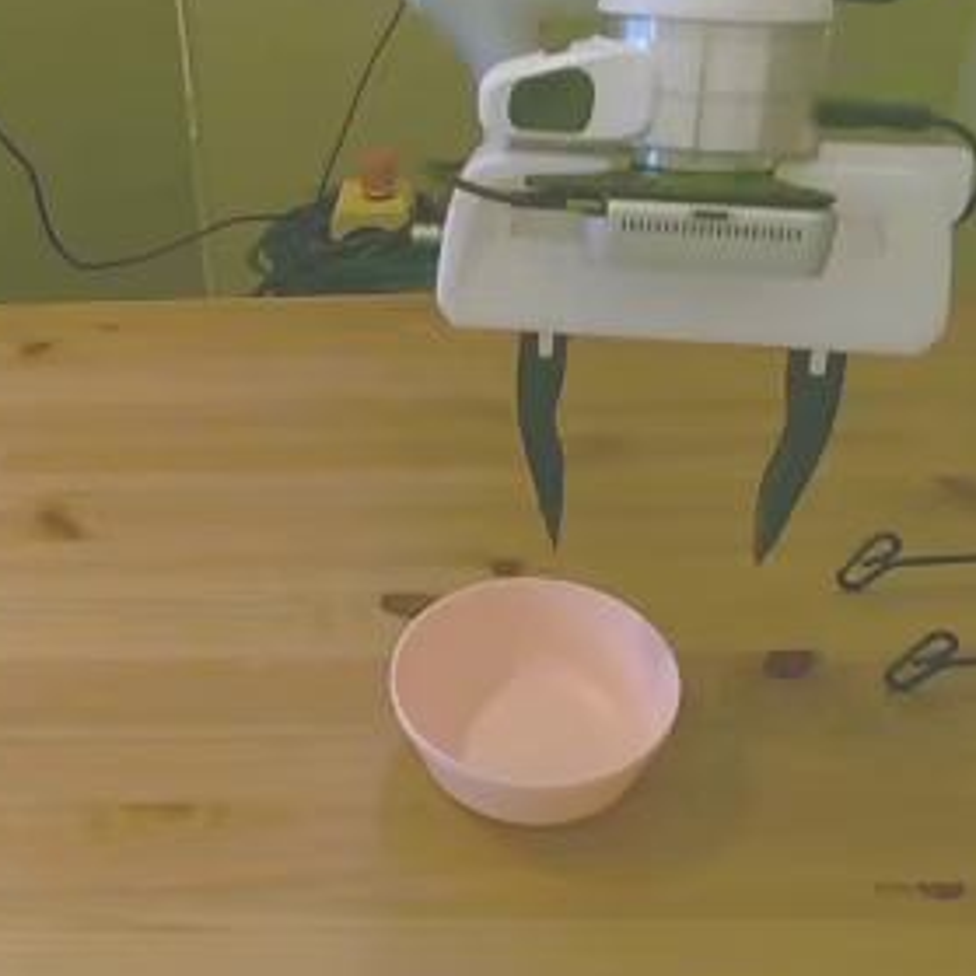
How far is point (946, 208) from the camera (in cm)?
51.7
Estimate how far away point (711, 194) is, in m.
0.516
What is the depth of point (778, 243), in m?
0.533
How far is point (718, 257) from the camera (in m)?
0.536
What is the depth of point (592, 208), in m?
0.540
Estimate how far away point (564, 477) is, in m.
0.583
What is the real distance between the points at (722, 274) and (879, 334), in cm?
6.4
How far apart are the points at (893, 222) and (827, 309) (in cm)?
4.0
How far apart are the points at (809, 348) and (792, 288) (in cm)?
3.1
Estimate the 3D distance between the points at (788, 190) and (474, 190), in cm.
11.8
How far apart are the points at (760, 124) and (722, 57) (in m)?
0.029
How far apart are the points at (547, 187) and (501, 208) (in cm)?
2.0
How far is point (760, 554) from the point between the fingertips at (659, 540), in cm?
4.2
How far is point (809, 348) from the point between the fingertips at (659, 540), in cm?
10.5
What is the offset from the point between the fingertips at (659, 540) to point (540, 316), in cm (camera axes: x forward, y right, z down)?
-4.2, -5.7, -9.4
